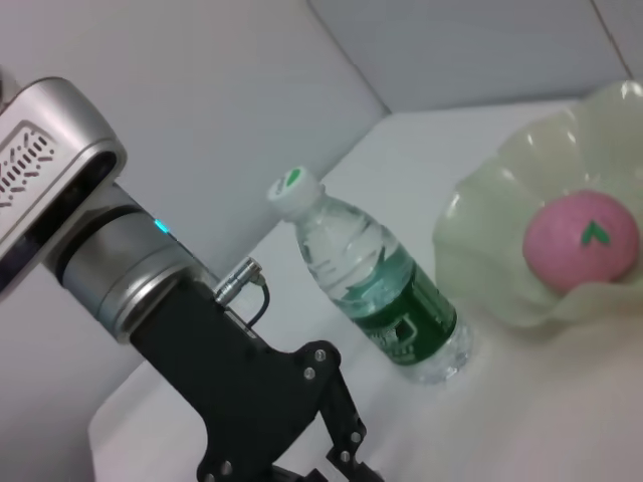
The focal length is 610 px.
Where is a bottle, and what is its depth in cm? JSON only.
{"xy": [367, 273], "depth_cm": 37.8}
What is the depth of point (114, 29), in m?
0.760
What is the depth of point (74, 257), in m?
0.306
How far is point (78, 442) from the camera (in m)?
0.822
